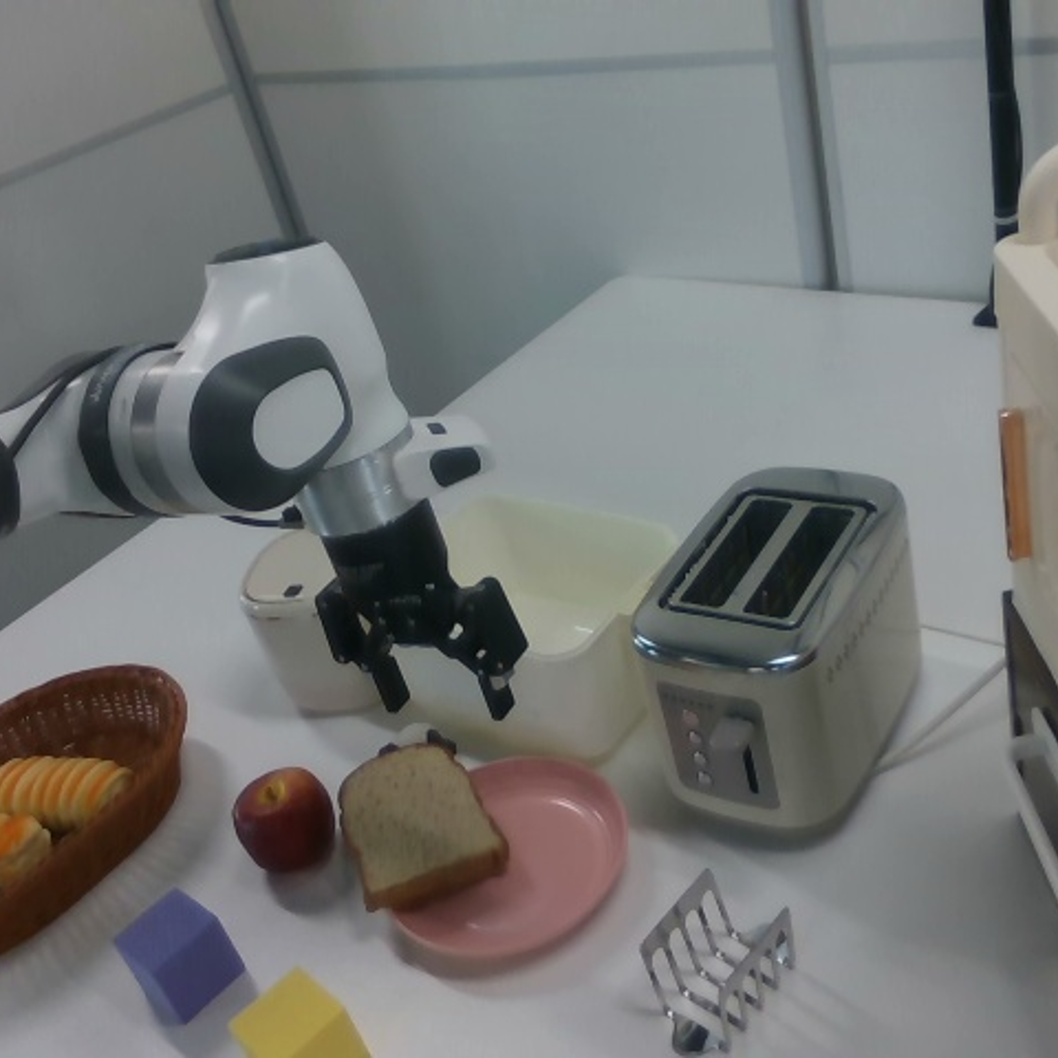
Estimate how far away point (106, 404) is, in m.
0.75
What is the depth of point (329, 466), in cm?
81.4
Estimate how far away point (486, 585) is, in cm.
87.4
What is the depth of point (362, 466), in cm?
81.6
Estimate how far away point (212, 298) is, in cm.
76.0
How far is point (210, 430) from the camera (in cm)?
71.1
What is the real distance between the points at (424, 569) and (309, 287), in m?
0.20
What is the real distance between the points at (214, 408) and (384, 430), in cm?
13.3
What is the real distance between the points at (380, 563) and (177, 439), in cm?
17.7
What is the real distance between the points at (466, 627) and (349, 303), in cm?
24.0
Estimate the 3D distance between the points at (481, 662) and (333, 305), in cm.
25.8
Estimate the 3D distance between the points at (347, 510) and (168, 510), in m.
0.11
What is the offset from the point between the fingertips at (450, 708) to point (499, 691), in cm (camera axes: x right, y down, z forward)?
3.7, -1.8, -4.3
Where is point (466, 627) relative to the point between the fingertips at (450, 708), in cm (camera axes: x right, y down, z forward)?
1.4, -6.1, -3.7
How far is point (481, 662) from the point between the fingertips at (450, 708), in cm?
7.3
